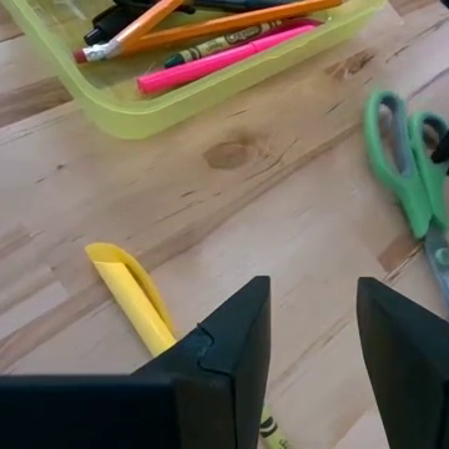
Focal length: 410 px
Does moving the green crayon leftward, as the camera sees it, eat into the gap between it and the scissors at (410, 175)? No
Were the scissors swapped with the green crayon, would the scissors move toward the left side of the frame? Yes
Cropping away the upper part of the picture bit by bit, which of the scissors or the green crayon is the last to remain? The scissors
